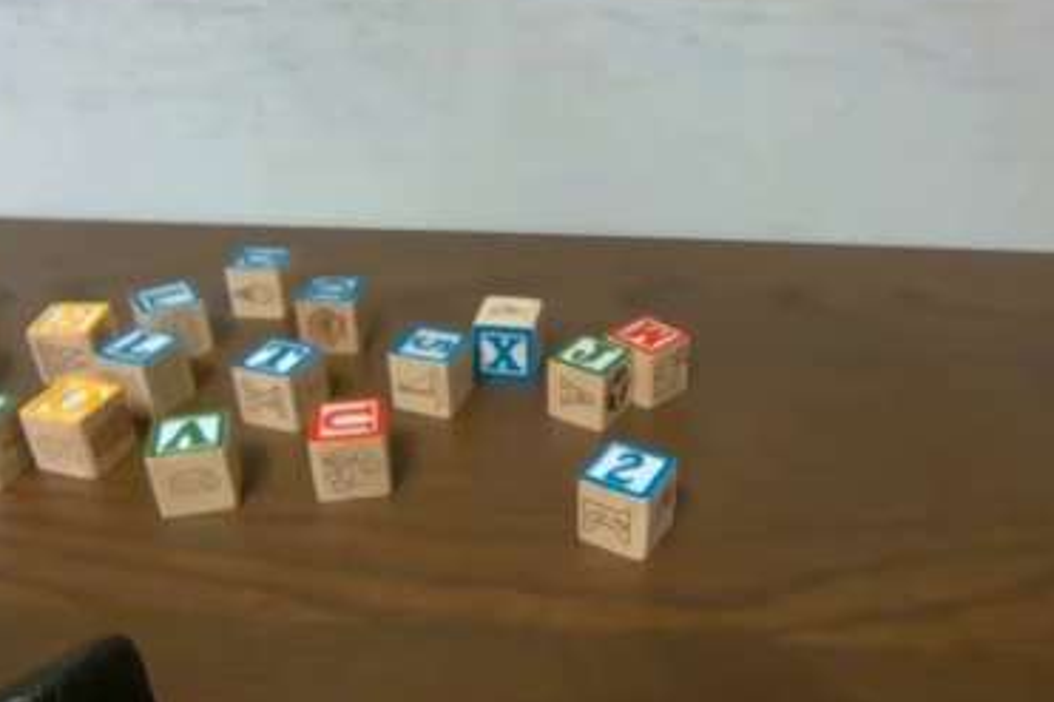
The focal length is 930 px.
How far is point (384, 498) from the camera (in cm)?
38.3
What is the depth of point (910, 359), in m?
0.491
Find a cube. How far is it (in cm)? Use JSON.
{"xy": [629, 476], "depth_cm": 34.7}
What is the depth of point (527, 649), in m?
0.315
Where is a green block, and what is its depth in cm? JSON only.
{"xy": [188, 433], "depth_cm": 36.6}
